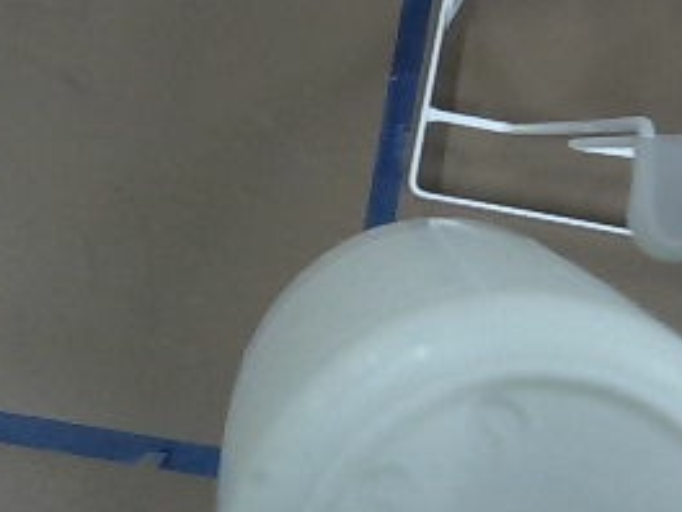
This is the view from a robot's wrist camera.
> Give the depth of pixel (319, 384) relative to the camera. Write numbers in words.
One hundred thirty-eight millimetres
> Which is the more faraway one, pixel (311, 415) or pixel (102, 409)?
Pixel (102, 409)
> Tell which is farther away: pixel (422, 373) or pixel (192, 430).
Pixel (192, 430)
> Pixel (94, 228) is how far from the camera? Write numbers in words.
Four hundred millimetres
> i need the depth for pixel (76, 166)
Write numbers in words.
Three hundred ninety-nine millimetres
